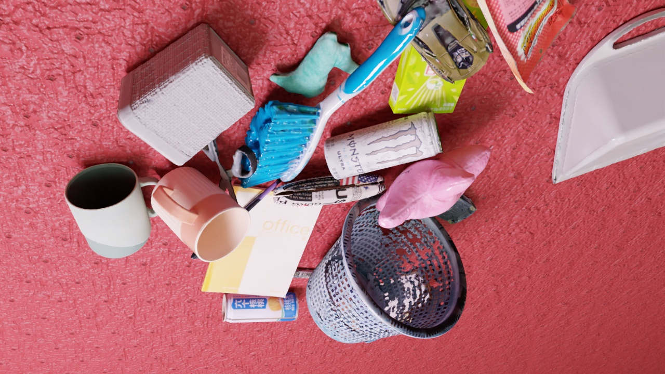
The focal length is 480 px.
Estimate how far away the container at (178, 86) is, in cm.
51.0
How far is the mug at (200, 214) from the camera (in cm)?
60.1
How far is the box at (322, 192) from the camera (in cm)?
68.0
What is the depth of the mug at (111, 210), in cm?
62.6
